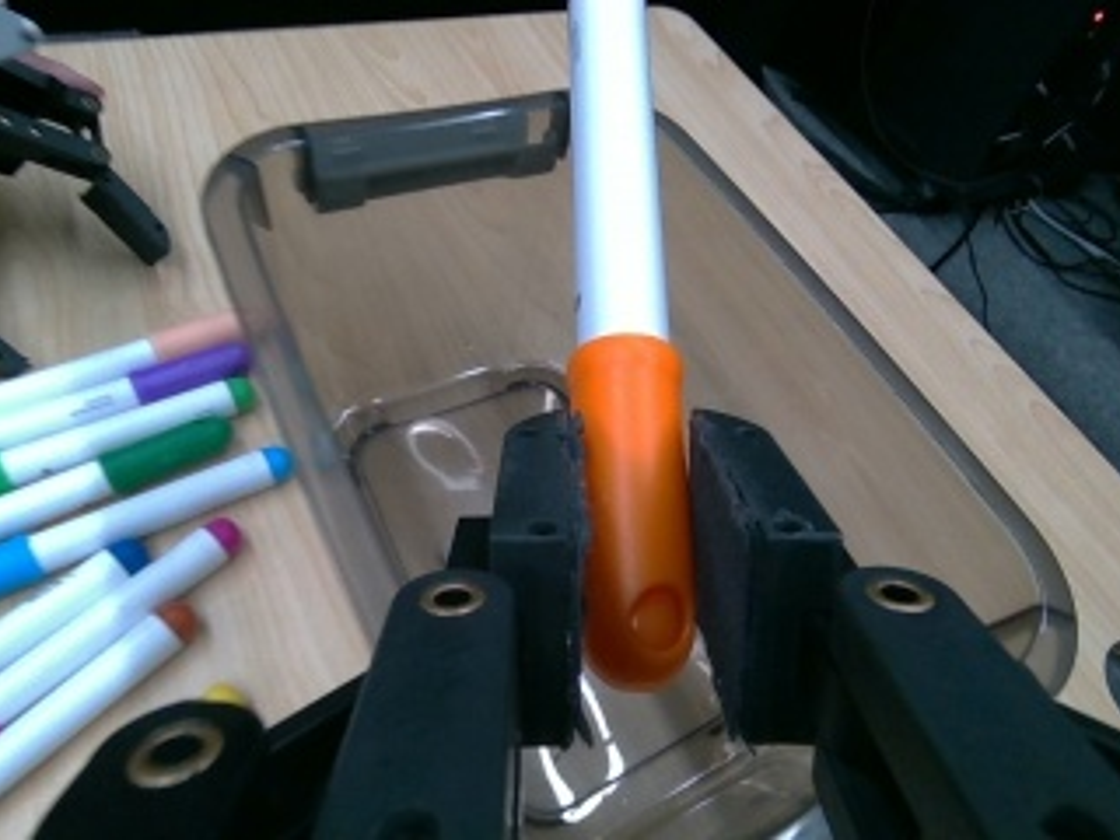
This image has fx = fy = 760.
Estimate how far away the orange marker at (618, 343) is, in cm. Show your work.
Real size: about 1.4 cm
Endpoints: (577, 346), (665, 341)
Size in the image = sqrt((665 - 577)^2 + (346 - 341)^2) = 88 px
Depth = focal length * real size / size in the image = 760 * 1.4 / 88 = 12.1 cm
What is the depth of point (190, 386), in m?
0.308
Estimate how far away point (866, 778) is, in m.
0.067
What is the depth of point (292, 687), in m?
0.262
